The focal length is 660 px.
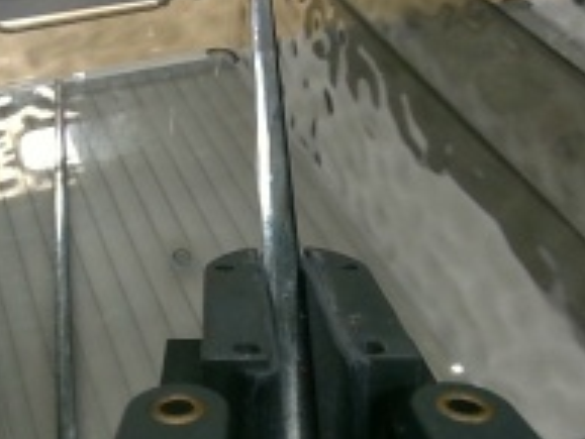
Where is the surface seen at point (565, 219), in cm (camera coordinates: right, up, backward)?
(7.1, 0.0, -18.0)

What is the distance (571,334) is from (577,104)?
8.9cm

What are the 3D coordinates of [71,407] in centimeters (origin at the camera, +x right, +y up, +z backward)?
(-6.9, -5.8, -19.6)

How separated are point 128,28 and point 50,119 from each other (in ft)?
0.199

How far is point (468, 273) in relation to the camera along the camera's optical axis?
0.217 m

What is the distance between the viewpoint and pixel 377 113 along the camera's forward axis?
242mm

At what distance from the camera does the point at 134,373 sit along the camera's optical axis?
208mm

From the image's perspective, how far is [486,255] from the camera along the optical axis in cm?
20.8

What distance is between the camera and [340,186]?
0.276 m

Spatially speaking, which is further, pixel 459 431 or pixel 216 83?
pixel 216 83

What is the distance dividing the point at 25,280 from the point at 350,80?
14.1 cm

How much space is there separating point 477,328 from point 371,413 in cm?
15.1

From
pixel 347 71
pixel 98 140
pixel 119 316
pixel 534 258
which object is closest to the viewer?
pixel 534 258

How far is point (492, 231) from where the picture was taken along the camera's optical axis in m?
0.203

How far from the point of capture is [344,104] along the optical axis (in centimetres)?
26.2

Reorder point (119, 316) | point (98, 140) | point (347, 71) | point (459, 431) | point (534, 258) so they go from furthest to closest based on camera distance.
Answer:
point (98, 140)
point (347, 71)
point (119, 316)
point (534, 258)
point (459, 431)

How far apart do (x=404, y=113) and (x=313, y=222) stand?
0.061 metres

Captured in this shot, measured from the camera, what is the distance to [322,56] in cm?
26.8

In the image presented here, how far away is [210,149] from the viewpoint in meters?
0.292

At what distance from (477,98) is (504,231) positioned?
0.307 ft

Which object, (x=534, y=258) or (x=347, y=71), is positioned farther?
(x=347, y=71)

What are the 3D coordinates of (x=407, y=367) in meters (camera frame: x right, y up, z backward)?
(0.013, -0.018, -0.078)
